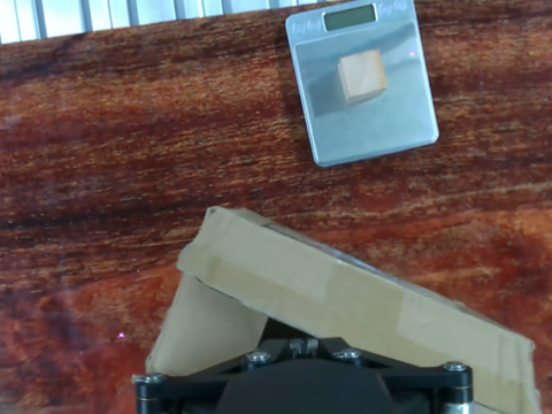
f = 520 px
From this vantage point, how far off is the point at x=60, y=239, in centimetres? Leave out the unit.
47.0
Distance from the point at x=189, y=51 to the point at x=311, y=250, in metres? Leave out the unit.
0.237
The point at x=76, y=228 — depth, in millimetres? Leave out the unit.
469
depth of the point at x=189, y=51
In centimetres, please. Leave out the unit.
45.5
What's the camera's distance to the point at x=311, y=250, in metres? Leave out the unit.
0.307
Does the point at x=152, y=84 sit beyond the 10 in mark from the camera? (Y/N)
Y
